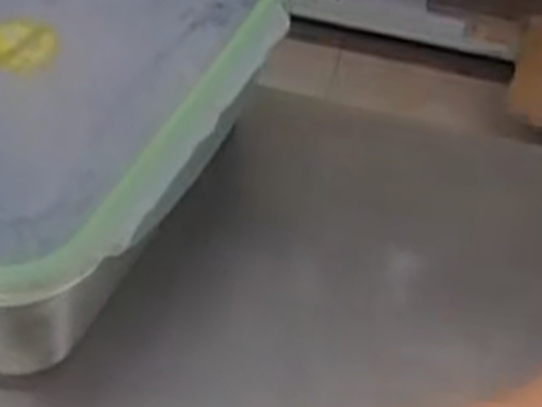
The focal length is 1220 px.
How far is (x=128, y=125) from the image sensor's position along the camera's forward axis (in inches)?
22.97

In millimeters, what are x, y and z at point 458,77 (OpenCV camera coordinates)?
(326, -218, 2189)

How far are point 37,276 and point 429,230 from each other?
23.6 centimetres

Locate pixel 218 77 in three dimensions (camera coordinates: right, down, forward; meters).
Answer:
(-0.027, -0.064, 0.628)

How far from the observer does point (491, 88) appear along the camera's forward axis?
2190 millimetres

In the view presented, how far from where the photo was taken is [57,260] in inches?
21.02

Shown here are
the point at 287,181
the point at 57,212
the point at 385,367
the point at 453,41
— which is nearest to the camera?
the point at 57,212

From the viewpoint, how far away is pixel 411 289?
25.86 inches

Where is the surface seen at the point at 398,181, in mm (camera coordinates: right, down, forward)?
(71, -12, 689)

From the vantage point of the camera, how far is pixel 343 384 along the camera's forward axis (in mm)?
613

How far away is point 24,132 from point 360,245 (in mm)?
201

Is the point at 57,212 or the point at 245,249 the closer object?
the point at 57,212

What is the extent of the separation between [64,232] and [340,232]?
0.615 ft

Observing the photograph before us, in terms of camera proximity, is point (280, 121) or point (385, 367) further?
point (280, 121)

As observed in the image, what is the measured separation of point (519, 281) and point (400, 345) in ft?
0.24

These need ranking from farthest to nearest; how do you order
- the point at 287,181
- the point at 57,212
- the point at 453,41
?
the point at 453,41, the point at 287,181, the point at 57,212

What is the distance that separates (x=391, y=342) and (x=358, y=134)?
0.468 feet

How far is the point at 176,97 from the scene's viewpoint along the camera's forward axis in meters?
0.60

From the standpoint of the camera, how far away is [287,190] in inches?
27.21

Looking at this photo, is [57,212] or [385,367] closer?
[57,212]

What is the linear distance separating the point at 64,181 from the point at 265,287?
0.472 ft

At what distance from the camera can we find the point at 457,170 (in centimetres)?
68.8

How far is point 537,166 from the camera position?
0.68 metres
